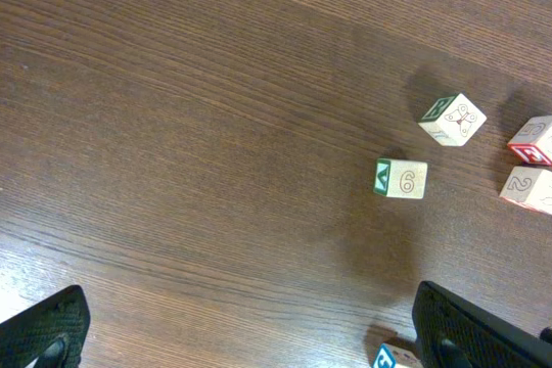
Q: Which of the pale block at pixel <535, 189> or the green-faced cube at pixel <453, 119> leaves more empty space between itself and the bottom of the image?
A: the green-faced cube
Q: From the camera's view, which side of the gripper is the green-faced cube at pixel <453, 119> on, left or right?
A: right
